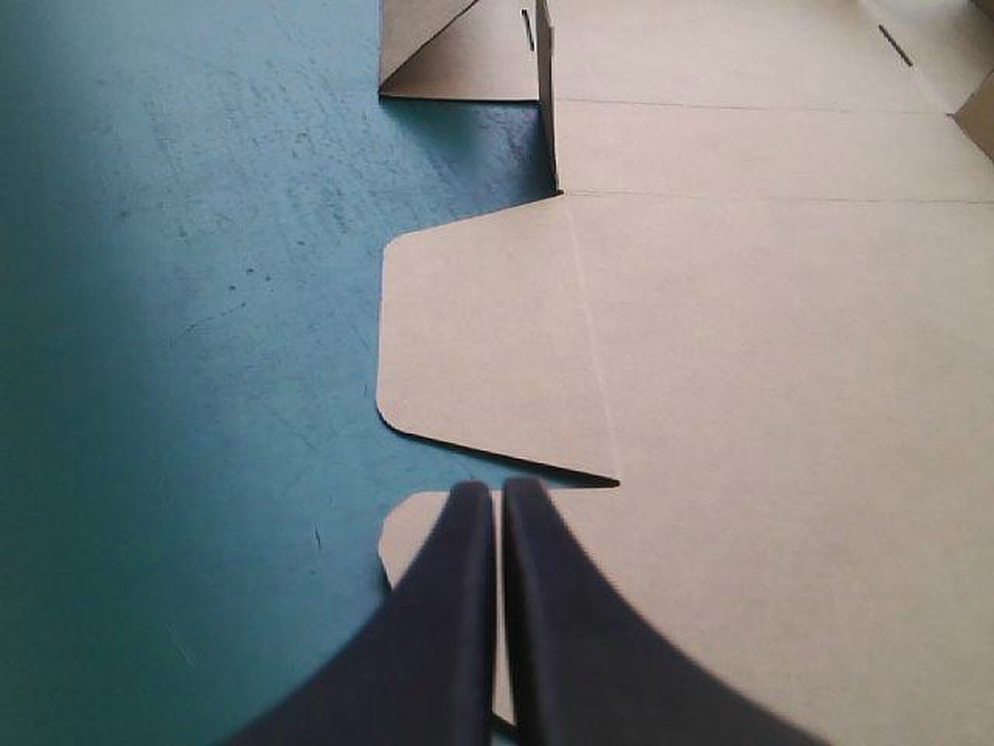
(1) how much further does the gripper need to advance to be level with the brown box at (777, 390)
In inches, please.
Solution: ~8.5in
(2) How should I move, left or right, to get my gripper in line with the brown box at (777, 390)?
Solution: right
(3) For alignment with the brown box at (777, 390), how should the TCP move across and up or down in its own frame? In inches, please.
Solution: 5.1in to the right; 3.0in down
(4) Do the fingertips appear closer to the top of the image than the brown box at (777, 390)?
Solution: no
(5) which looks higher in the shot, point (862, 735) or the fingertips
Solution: the fingertips
